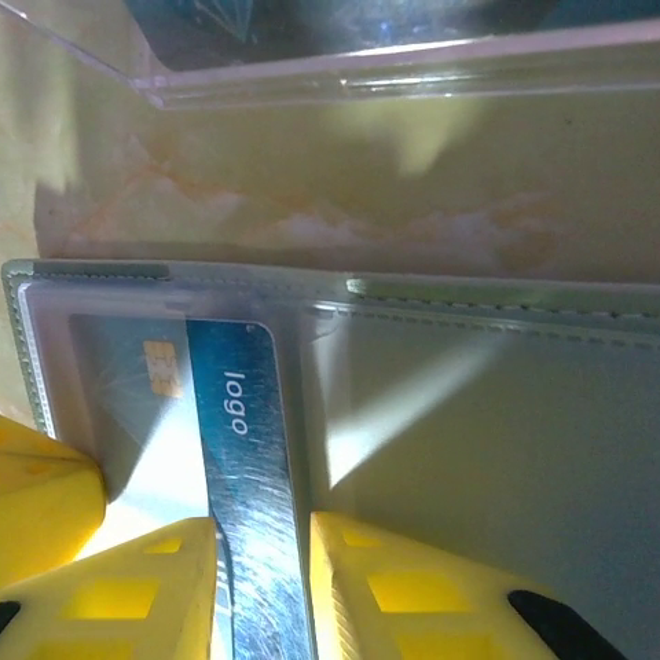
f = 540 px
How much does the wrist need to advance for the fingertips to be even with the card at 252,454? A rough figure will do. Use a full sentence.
Ignoring sideways offset, the card at 252,454 is ahead of the fingertips along the gripper's axis by 1 centimetre.
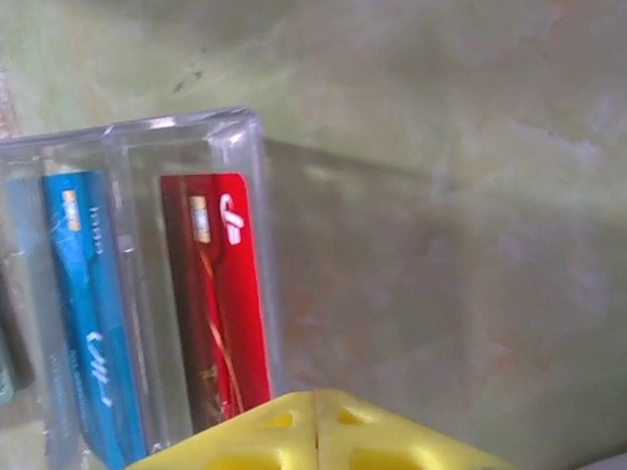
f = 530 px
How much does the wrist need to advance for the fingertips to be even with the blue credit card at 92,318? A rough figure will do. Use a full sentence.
Ignoring sideways offset, the blue credit card at 92,318 is ahead of the fingertips along the gripper's axis by 6 centimetres.
